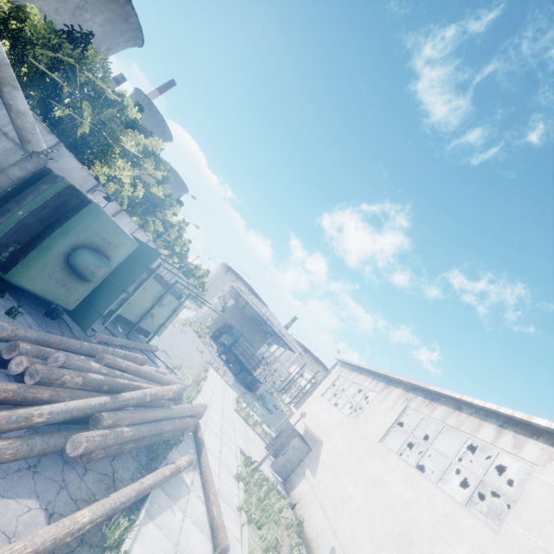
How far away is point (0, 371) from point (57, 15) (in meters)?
106

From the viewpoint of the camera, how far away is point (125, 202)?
49.9 feet

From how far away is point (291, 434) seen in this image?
58.0ft

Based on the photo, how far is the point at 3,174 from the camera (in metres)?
7.30

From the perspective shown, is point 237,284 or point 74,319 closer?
point 74,319

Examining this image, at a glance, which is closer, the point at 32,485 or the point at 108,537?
the point at 32,485

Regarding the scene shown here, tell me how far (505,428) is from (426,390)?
150 inches

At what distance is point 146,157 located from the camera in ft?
53.6

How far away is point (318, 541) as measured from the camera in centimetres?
1052

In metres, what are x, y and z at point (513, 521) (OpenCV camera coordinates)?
(5.83, 6.02, 6.82)

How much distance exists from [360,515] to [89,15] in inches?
4500

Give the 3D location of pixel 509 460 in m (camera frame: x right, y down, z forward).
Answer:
(10.32, 8.17, 12.30)

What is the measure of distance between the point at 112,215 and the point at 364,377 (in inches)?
681

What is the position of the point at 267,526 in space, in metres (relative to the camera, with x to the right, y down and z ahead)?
(-0.33, 8.24, 9.14)

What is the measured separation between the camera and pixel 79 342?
6.49m

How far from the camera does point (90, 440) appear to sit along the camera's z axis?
4.77m

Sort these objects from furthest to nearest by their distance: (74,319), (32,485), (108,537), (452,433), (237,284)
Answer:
(237,284)
(452,433)
(74,319)
(108,537)
(32,485)

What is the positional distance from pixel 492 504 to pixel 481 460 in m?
6.82

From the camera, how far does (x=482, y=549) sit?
22.4 ft

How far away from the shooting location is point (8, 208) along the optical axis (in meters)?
7.34

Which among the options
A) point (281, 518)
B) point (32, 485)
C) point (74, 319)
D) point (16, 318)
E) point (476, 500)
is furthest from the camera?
point (476, 500)

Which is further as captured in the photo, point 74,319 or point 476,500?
point 476,500

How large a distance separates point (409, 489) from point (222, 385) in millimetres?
15734
